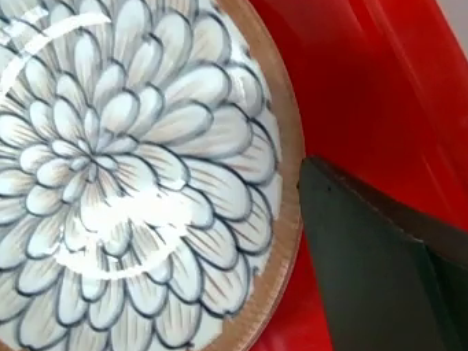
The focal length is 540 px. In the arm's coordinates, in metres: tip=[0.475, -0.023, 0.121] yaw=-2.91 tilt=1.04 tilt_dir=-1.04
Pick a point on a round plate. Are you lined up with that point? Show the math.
Round plate: pixel (88, 54)
Where the gripper would land if it went straight down: (231, 163)
Error right in the picture: about -0.070 m
Error up in the picture: about 0.049 m
Picture right, in the arm's axes = (cos(yaw), sin(yaw)) = (cos(-2.91), sin(-2.91)) = (-0.973, -0.230)
Picture up, in the arm's axes = (-sin(yaw), cos(yaw)) = (0.230, -0.973)
Move = error right * picture right + error up * picture up = -0.070 * (-0.973, -0.230) + 0.049 * (0.230, -0.973) = (0.079, -0.032) m
Goal = tip + move = (0.475, -0.023) + (0.079, -0.032) = (0.554, -0.055) m
Distance to move = sqrt(0.079^2 + (-0.032)^2) = 0.085 m
Lined up (within 0.02 m)? 0.085 >= 0.02, so no
